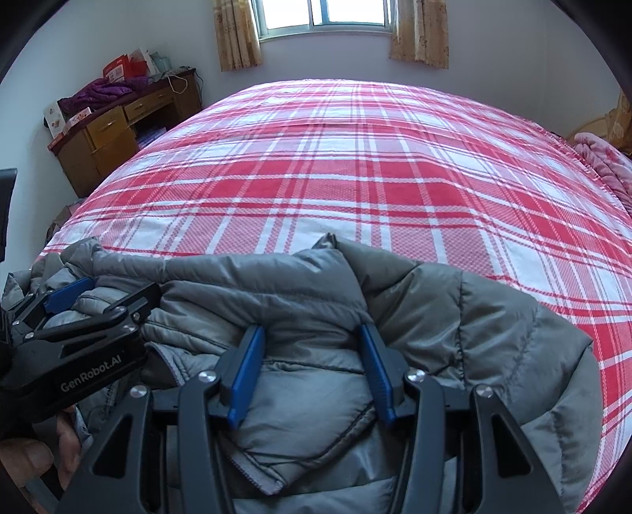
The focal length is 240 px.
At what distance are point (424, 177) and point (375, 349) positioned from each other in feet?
0.625

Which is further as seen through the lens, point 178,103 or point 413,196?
point 178,103

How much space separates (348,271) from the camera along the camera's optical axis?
0.401 ft

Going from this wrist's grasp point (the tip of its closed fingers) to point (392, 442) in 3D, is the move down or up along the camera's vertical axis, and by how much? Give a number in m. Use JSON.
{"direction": "down", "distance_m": 0.033}

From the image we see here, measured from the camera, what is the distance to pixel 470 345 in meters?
0.095

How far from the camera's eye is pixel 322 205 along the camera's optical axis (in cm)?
18.8

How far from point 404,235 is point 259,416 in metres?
0.144

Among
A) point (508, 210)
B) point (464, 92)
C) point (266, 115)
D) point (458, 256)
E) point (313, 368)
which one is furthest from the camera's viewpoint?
point (464, 92)

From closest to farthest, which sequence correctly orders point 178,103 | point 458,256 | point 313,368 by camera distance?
point 313,368 < point 458,256 < point 178,103

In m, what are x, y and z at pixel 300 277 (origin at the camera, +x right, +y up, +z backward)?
(-0.004, -0.004, -0.116)

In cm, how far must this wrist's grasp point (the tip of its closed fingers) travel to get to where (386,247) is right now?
7.7

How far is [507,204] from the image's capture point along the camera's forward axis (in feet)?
0.592

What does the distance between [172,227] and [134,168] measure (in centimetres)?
27.9

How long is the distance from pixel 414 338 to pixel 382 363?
34 millimetres

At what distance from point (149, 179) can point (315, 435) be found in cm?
36.1

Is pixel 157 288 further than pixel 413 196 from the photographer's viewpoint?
No

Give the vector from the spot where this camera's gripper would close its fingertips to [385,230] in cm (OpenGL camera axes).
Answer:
(5.3, 6.4, -3.6)

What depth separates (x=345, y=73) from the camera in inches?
50.45

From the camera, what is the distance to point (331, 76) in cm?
132.0

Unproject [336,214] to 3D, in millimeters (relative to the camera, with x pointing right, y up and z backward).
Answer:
(21, 42, -180)

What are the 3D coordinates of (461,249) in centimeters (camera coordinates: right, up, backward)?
(10.9, 1.5, -14.9)

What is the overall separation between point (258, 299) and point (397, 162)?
8.34 inches

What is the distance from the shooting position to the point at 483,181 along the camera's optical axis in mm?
207

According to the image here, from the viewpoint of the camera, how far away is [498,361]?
0.082m

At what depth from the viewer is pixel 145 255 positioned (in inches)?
6.79

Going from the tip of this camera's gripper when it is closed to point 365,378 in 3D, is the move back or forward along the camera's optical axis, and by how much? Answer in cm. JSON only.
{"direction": "back", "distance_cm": 3.2}

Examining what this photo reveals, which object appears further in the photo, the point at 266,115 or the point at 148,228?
the point at 266,115
